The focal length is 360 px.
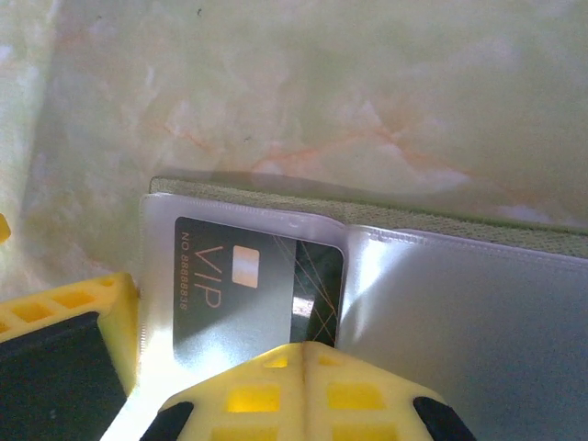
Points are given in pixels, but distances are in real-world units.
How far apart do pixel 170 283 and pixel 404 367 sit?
0.078 m

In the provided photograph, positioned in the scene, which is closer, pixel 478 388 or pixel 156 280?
pixel 478 388

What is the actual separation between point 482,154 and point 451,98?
14 mm

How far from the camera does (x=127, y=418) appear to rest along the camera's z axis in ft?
0.475

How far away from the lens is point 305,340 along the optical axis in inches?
3.85

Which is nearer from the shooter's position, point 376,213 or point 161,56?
point 376,213

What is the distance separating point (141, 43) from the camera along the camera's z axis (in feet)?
0.409

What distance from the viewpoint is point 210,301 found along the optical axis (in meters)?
0.111

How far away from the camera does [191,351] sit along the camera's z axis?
118 millimetres

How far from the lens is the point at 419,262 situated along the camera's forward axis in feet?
0.271

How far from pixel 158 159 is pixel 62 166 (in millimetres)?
62

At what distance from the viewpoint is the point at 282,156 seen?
102 millimetres

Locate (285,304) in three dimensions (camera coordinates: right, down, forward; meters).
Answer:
(-0.003, 0.023, 0.099)

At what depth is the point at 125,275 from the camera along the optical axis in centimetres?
13.1

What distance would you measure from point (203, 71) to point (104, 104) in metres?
0.052

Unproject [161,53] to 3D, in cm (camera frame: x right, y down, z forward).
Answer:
(-4.6, -5.7, 12.0)

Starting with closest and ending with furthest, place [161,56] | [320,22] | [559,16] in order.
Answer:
[559,16] < [320,22] < [161,56]

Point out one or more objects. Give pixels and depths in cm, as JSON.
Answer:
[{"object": "dark card", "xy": [248, 285], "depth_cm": 10.4}]
